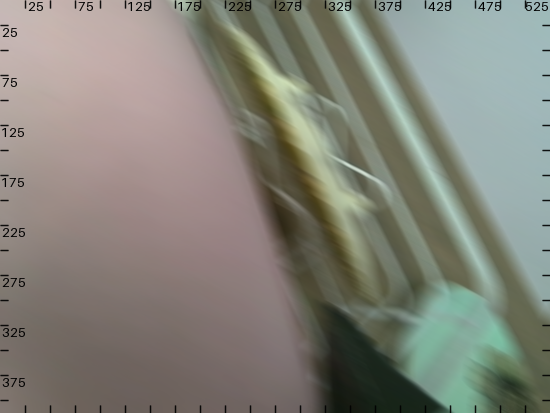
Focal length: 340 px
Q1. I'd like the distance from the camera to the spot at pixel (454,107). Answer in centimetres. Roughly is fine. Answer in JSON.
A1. {"value_cm": 48}

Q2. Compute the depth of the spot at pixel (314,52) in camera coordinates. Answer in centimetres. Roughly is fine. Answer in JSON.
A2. {"value_cm": 39}

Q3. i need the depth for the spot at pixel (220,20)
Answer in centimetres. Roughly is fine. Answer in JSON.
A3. {"value_cm": 33}

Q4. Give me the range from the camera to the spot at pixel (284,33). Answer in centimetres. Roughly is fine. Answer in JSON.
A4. {"value_cm": 38}

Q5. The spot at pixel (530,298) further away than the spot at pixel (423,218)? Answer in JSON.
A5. {"value": true}

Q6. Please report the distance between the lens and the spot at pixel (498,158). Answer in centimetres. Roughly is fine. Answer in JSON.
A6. {"value_cm": 46}

